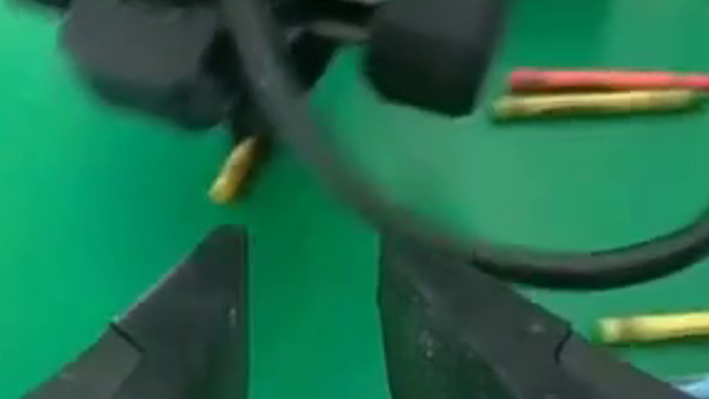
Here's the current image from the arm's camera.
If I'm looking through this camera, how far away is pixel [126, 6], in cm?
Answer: Around 22.8 cm.
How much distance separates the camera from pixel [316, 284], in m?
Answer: About 0.318 m.
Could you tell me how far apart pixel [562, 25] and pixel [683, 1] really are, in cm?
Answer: About 6.0 cm, straight-line.
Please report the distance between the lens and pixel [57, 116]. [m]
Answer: Approximately 0.365 m.
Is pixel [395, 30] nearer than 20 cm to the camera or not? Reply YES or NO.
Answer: NO
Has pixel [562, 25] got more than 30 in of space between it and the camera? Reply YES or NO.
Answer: NO
